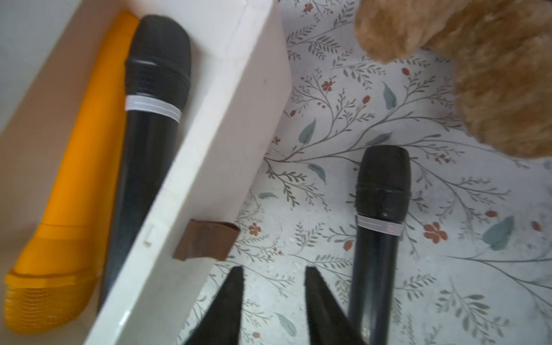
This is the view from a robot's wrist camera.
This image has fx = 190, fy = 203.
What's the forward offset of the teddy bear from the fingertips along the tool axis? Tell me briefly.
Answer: 97 mm along the approach axis.
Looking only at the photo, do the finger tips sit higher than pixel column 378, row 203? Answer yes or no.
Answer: No.
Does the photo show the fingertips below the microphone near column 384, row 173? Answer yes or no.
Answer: Yes.
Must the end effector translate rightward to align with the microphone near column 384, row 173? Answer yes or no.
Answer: Yes.
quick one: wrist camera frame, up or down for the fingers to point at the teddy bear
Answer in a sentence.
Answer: It's up.
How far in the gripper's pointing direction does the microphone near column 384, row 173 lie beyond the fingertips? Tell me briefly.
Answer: Roughly 84 mm ahead of the tips.
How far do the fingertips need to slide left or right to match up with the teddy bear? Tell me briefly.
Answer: Best guess: 152 mm right.
